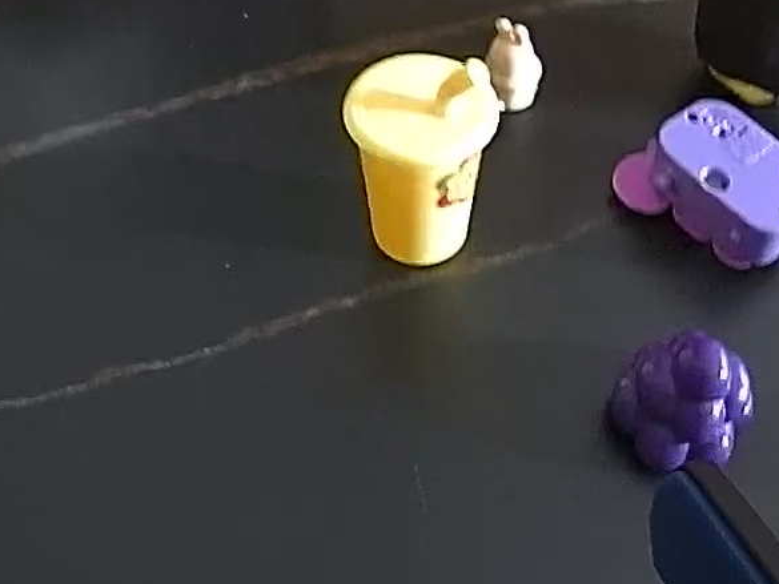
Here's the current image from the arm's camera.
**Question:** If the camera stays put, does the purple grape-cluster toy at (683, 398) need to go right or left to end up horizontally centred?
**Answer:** left

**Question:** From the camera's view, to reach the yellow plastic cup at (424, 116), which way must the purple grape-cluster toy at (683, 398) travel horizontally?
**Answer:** left

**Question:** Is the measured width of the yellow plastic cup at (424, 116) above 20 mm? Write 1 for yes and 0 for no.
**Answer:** 1

